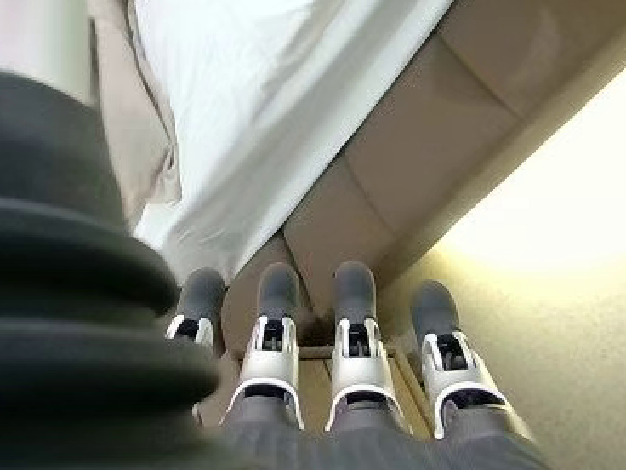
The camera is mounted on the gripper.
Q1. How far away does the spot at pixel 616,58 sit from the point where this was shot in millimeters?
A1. around 539 millimeters

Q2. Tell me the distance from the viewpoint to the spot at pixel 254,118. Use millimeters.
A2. around 696 millimeters

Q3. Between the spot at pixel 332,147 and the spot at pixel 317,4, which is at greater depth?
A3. the spot at pixel 332,147

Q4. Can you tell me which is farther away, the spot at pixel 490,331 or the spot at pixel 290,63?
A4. the spot at pixel 490,331

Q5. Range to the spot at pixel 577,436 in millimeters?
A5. around 658 millimeters

